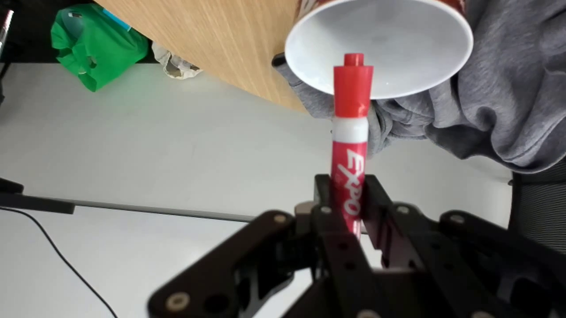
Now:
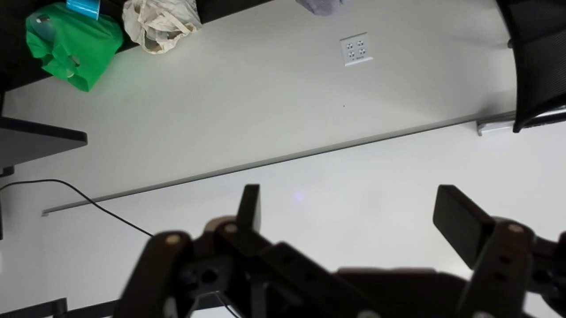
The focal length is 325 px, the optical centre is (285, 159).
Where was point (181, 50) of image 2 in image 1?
[199, 81]
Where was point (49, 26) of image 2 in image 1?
[78, 23]
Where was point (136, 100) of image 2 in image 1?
[139, 115]
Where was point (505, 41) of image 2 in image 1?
[507, 177]
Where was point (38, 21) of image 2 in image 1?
[69, 15]
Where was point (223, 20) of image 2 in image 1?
hidden
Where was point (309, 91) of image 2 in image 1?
[310, 162]
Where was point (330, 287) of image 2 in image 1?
on the gripper
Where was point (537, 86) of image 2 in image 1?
[527, 233]
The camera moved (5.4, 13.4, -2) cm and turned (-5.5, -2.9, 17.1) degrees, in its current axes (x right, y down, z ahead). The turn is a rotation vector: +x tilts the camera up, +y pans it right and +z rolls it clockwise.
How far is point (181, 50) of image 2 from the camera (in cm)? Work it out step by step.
In image 1: (199, 81)
Lens distortion: small
Corrected for the turn = (199, 81) rotated by (5.5, 2.9, -17.1) degrees = (190, 76)
Shift in y = 76 - 50 = 26 px
Pixels from centre = 76 - 159 = -83 px
Depth = (focal length * move down - pixels from centre * move ahead) / shift = (325 * 13.4 - (-83) * (-2)) / 26 = (4355 - 166) / 26 = 4189 / 26 = 161.1 cm
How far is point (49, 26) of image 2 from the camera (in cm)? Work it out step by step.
In image 1: (78, 23)
Lens distortion: small
Corrected for the turn = (78, 23) rotated by (5.5, 2.9, -17.1) degrees = (58, 57)
Shift in y = 57 - 26 = 31 px
Pixels from centre = 57 - 159 = -102 px
Depth = (focal length * move down - pixels from centre * move ahead) / shift = (325 * 13.4 - (-102) * (-2)) / 31 = (4355 - 204) / 31 = 4151 / 31 = 133.9 cm
